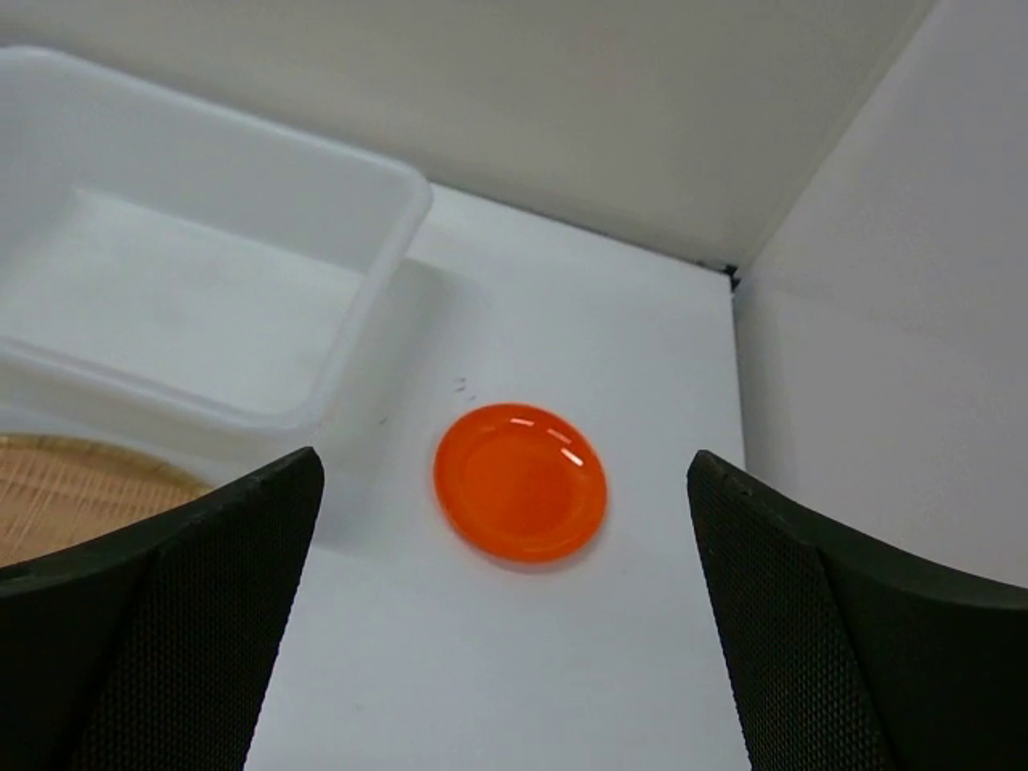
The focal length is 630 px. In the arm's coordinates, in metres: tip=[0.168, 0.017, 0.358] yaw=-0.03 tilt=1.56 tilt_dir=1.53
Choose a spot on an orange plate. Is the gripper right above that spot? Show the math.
Orange plate: pixel (519, 477)
Where the gripper would land: (393, 735)
Offset right in the picture ~ 0.082 m
Offset up in the picture ~ 0.202 m
Picture right, in the arm's axes = (cos(yaw), sin(yaw)) = (cos(-0.03), sin(-0.03)) = (1.000, -0.030)
Picture up, in the arm's axes = (-sin(yaw), cos(yaw)) = (0.030, 1.000)
Move = offset right * picture right + offset up * picture up = 0.082 * (1.000, -0.030) + 0.202 * (0.030, 1.000) = (0.088, 0.200) m
New position = tip + move = (0.168, 0.017) + (0.088, 0.200) = (0.256, 0.217) m
Length of the move = sqrt(0.088**2 + 0.200**2) = 0.219 m
Lined up (within 0.02 m)? 0.219 >= 0.02, so no
